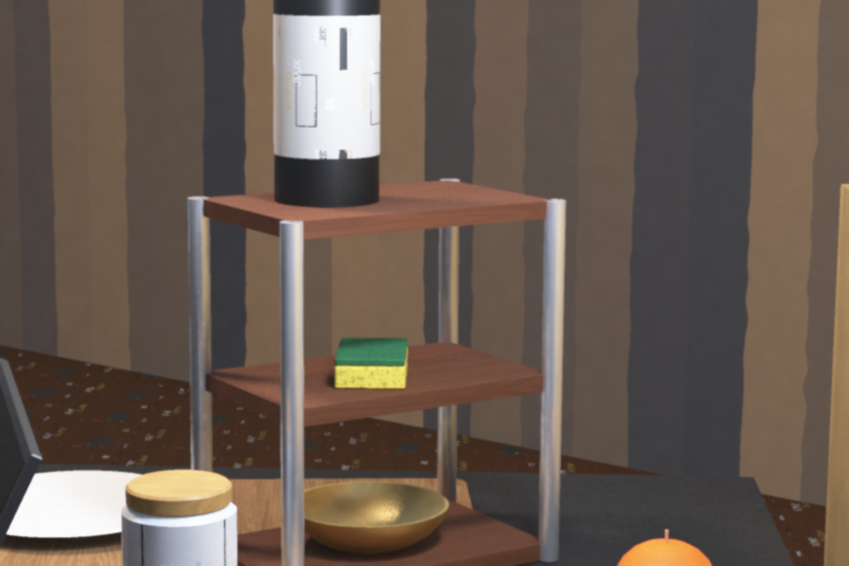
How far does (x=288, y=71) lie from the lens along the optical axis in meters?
1.61

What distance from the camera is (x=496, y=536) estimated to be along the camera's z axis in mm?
1739

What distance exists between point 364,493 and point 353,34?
1.403 ft

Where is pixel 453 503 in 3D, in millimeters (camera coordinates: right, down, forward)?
(27, 205, 1838)

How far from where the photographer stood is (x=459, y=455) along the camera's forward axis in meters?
4.51

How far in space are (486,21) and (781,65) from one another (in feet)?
2.44

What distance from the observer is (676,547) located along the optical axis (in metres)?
1.52

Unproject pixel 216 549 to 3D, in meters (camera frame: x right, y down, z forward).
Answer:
(-0.151, 0.194, 1.436)

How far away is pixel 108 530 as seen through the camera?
5.761ft

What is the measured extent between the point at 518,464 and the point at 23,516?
2679 millimetres

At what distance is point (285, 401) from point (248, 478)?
0.44m

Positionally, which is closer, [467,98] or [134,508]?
[134,508]

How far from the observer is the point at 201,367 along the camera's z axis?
1.68 m

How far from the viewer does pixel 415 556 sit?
5.512 ft

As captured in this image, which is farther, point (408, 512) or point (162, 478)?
point (408, 512)

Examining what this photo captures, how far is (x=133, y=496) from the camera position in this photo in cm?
143.4
